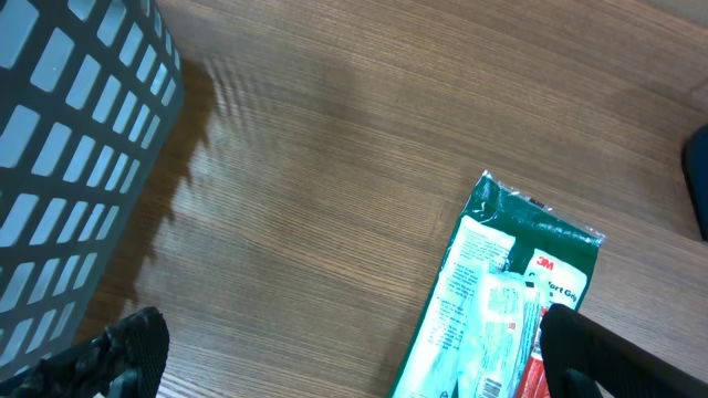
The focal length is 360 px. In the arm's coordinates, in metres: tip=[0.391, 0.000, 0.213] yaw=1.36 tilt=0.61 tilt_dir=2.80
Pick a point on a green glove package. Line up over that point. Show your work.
Green glove package: pixel (520, 259)
Spot straight below the gripper: (329, 275)
Error right in the picture ≈ 0.169 m
Error up in the picture ≈ 0.016 m
Picture right, in the arm's axes = (cos(yaw), sin(yaw)) = (cos(1.36), sin(1.36)) = (0.209, 0.978)
Picture up, in the arm's axes = (-sin(yaw), cos(yaw)) = (-0.978, 0.209)
Move = error right × picture right + error up × picture up = 0.169 × (0.209, 0.978) + 0.016 × (-0.978, 0.209) = (0.020, 0.169) m
Goal = tip + move = (0.391, 0.000) + (0.020, 0.169) = (0.411, 0.169) m
Length of the move = √(0.020² + 0.169²) = 0.170 m
Lined up already (within 0.02 m)? 0.170 ≥ 0.02, so no
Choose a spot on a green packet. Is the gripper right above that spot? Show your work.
Green packet: pixel (512, 238)
Spot straight below the gripper: (329, 275)
Error right in the picture ≈ 0.164 m
Error up in the picture ≈ 0.034 m
Picture right, in the arm's axes = (cos(yaw), sin(yaw)) = (cos(1.36), sin(1.36)) = (0.209, 0.978)
Picture up, in the arm's axes = (-sin(yaw), cos(yaw)) = (-0.978, 0.209)
Move = error right × picture right + error up × picture up = 0.164 × (0.209, 0.978) + 0.034 × (-0.978, 0.209) = (0.001, 0.167) m
Goal = tip + move = (0.391, 0.000) + (0.001, 0.167) = (0.392, 0.167) m
Length of the move = √(0.001² + 0.167²) = 0.167 m
Lined up (within 0.02 m)? 0.167 ≥ 0.02, so no
